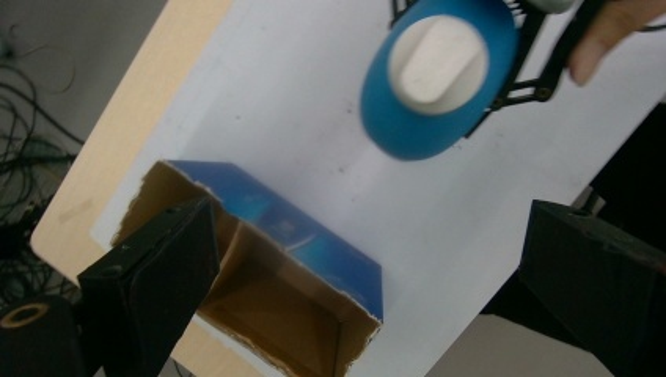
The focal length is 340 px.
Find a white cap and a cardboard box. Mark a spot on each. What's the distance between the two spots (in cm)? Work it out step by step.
White cap: pixel (437, 58), depth ≈ 11.0 cm
Cardboard box: pixel (292, 300), depth ≈ 43.5 cm
Gap in the image plane ≈ 20.4 cm
Depth gap = 43.5 - 11.0 = 32.5 cm
Distance = sqrt(gap in the image plane^2 + depth gap^2) = sqrt(20.4^2 + 32.5^2) = 38.4 cm
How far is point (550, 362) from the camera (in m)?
1.101
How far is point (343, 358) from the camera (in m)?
0.351
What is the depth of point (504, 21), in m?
0.137
